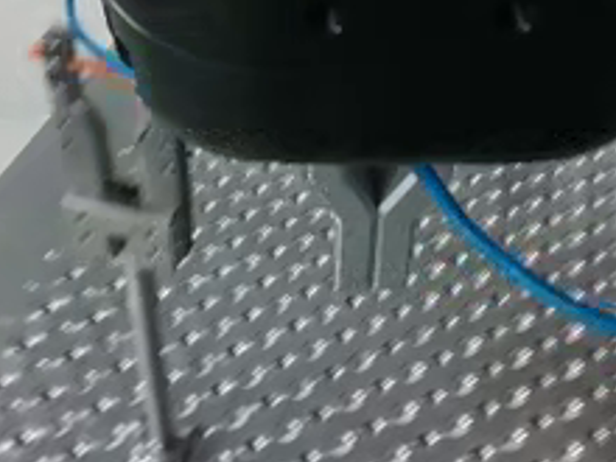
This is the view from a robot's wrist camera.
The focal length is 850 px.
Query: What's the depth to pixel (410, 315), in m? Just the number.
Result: 0.363
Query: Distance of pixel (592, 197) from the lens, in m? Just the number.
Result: 0.426
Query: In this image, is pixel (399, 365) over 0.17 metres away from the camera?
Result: yep
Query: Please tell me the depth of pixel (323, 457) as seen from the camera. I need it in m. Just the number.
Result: 0.308
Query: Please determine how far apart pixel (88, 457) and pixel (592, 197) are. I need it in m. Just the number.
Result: 0.270
